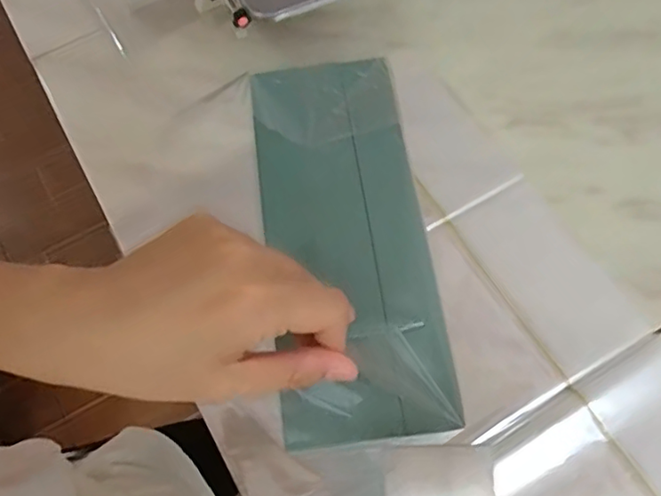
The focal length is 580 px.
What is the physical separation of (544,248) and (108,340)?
0.60m

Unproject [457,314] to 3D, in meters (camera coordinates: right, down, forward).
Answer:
(0.145, 0.076, 0.668)

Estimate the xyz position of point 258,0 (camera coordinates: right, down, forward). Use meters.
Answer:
(-0.098, -0.338, 0.795)

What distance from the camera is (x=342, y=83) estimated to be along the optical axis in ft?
1.23

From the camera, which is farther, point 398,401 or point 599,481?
point 599,481

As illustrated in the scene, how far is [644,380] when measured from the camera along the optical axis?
0.64m

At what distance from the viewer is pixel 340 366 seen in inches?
10.16

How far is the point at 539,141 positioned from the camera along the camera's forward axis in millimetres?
768

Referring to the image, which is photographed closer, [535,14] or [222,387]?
[222,387]

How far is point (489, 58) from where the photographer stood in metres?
0.82

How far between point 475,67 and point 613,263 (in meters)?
0.33

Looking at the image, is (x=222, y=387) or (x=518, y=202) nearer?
(x=222, y=387)

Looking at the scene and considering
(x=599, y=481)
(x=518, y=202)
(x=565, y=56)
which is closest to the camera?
(x=599, y=481)

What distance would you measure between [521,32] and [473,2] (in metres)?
0.08

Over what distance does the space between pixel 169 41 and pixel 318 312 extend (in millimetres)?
804

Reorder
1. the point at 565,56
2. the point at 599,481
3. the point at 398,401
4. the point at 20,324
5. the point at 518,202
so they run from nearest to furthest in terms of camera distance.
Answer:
the point at 20,324 < the point at 398,401 < the point at 599,481 < the point at 518,202 < the point at 565,56

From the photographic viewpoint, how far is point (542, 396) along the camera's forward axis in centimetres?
64.0

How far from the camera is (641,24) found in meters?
0.82

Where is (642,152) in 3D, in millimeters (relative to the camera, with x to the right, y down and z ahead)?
(408, -125, 759)

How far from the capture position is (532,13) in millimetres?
836

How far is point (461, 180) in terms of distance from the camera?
74.9 centimetres

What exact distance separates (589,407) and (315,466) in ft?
0.99

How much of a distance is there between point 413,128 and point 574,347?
33.2 centimetres
